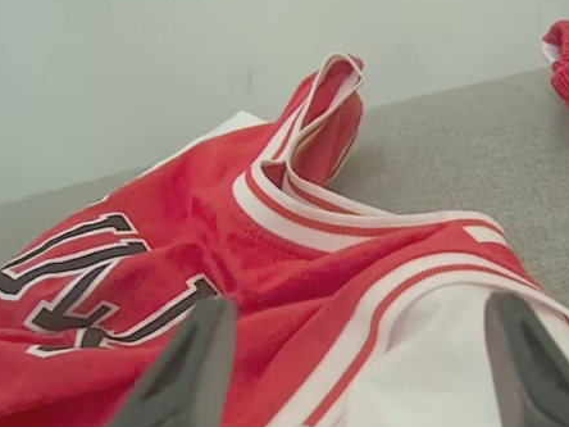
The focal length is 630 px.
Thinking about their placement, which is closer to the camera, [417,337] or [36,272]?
[417,337]

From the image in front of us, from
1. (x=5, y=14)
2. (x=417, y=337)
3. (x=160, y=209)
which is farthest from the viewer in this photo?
(x=5, y=14)

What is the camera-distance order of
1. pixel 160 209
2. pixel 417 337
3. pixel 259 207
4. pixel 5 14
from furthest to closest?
pixel 5 14
pixel 160 209
pixel 259 207
pixel 417 337

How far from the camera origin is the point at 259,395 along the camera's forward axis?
203 mm

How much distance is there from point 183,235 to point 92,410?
0.307ft

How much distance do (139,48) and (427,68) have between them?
0.849 feet

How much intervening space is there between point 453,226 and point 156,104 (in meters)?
0.47

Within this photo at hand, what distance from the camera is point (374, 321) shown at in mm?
191

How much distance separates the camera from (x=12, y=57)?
62.5cm

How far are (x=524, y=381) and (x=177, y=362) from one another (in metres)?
0.05

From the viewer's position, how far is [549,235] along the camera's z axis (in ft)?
0.79

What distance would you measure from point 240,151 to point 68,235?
0.269 feet

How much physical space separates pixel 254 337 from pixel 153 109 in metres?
0.45

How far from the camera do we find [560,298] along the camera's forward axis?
210 millimetres

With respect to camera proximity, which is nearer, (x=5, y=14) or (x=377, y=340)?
(x=377, y=340)

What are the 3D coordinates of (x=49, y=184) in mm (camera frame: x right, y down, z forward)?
(-232, -27, 677)

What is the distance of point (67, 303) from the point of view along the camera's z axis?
23.8 centimetres

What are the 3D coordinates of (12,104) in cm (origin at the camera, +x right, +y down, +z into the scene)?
(-25.1, -9.9, 64.5)

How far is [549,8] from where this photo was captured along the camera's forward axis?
541mm

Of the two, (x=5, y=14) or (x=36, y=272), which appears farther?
(x=5, y=14)

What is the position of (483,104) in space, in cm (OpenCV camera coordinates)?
(12.0, -6.7, 37.5)

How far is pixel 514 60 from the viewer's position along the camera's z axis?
1.849ft

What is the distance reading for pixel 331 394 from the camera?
0.20 meters
